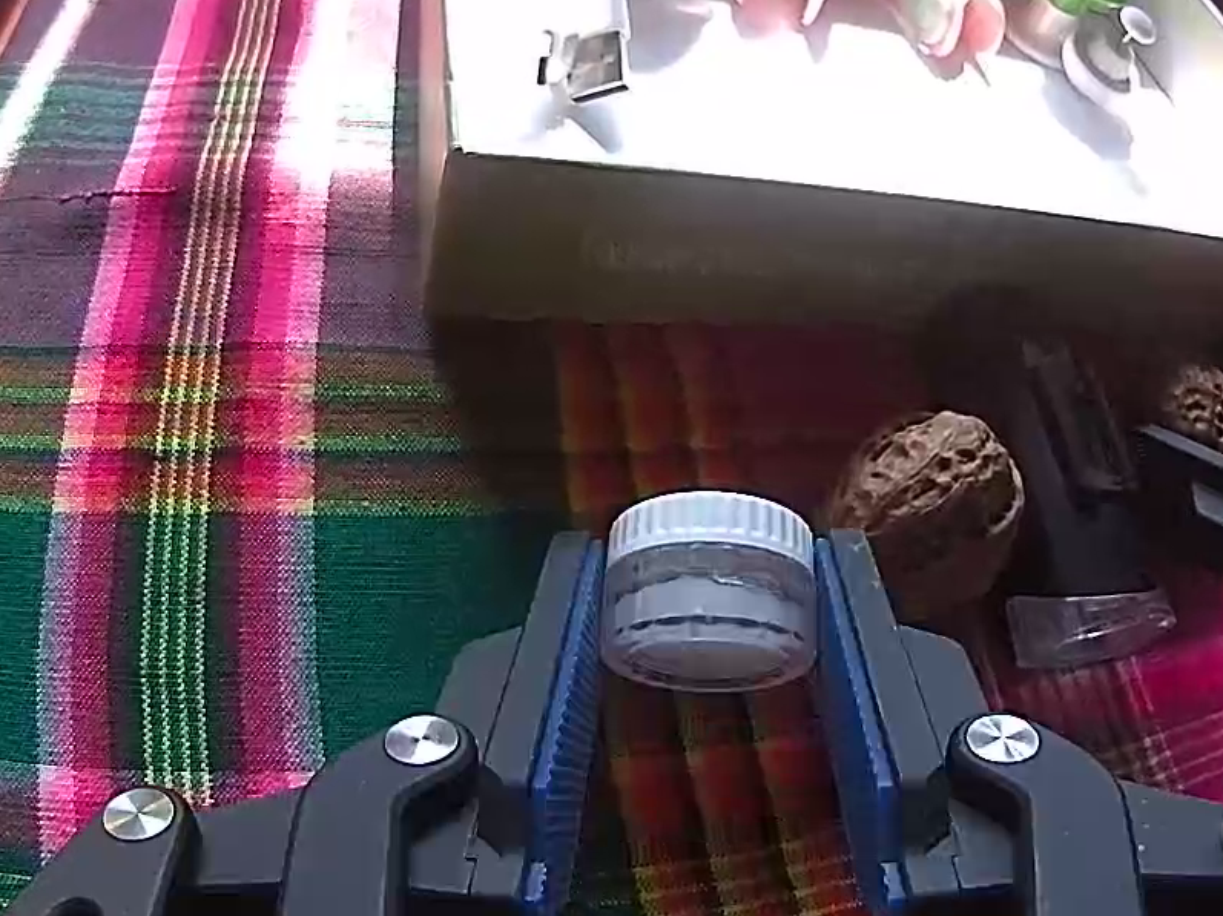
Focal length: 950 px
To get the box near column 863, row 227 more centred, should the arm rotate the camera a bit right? yes
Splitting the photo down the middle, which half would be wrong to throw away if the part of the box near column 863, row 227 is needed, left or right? right
